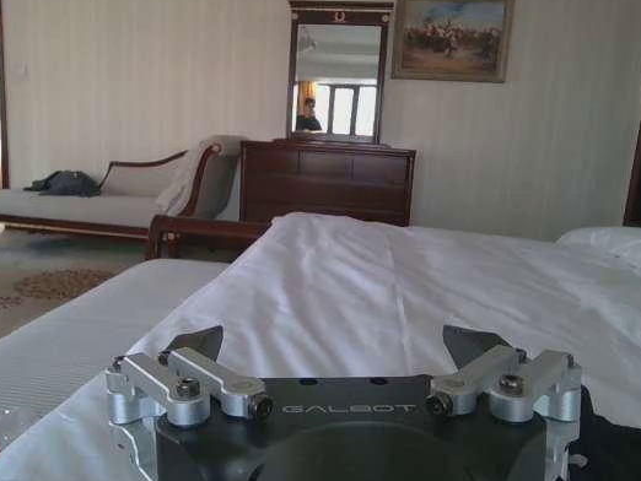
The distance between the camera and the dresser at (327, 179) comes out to 3.23 meters.
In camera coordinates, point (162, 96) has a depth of 3.73 meters.
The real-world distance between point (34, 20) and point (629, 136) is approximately 4.60 meters.
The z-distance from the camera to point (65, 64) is 3.76 meters.
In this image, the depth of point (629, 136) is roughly 3.44 meters.
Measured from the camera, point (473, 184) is 3.61 meters away.
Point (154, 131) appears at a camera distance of 3.78 meters.
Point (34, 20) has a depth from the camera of 3.72 meters.
